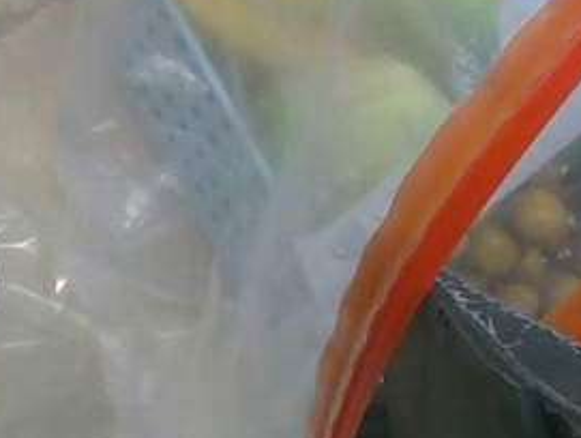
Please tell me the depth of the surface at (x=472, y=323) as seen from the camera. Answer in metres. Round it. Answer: 0.11
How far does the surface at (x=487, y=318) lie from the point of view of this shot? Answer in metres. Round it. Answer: 0.11
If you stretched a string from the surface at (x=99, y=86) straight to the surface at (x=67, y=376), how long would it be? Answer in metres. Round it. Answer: 0.15
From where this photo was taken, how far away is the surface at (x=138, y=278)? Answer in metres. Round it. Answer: 0.40
